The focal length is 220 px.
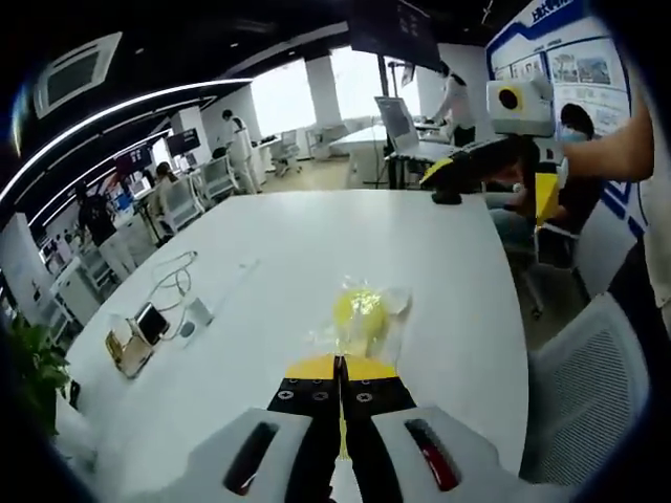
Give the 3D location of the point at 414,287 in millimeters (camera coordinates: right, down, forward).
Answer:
(134, 65, 381)

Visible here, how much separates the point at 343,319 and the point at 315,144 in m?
4.997

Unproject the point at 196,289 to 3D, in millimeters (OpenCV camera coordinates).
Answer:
(-360, 96, 467)

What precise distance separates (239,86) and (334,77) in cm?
272.1

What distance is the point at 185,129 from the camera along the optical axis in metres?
4.381

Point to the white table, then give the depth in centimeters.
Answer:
(262, 272), 48.6 centimeters

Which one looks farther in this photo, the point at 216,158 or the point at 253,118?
the point at 253,118

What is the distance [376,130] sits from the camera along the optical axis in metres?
2.804

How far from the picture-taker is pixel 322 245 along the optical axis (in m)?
0.539

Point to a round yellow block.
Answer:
[360,309]

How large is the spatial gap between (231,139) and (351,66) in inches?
114.42

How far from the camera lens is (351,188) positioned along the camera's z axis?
3.038 meters

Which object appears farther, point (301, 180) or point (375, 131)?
point (301, 180)

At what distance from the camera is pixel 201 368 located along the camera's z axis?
288 mm

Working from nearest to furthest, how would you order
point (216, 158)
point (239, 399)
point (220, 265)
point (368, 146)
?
point (239, 399)
point (220, 265)
point (368, 146)
point (216, 158)

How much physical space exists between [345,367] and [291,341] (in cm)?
25.9

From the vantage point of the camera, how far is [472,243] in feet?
1.476

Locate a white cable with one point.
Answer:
(173, 278)

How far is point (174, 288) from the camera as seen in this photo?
0.485 metres

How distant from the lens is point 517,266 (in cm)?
112.0
